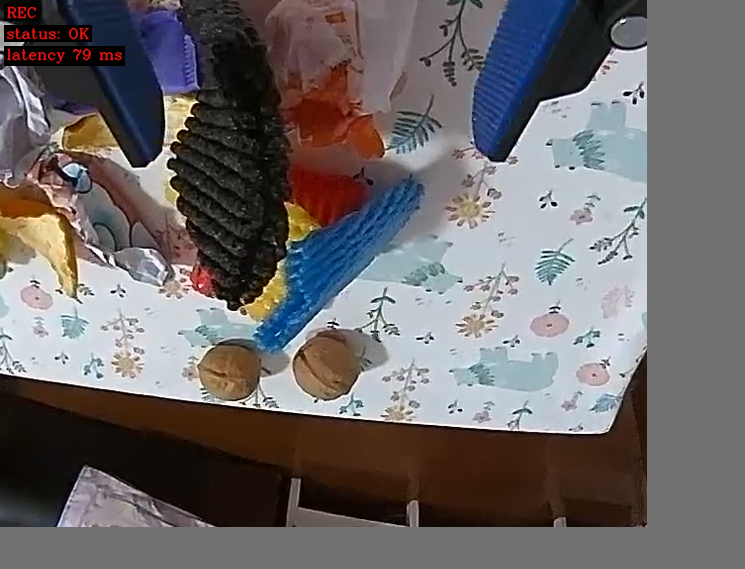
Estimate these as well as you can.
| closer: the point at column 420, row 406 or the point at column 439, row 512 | The point at column 420, row 406 |
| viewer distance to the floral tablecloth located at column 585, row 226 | 281 millimetres |
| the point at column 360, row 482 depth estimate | 1589 millimetres |
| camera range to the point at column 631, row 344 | 332 millimetres |
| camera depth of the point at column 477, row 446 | 1435 millimetres |
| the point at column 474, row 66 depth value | 230 millimetres |
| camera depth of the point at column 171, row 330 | 366 millimetres |
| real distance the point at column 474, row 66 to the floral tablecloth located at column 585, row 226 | 104 millimetres |
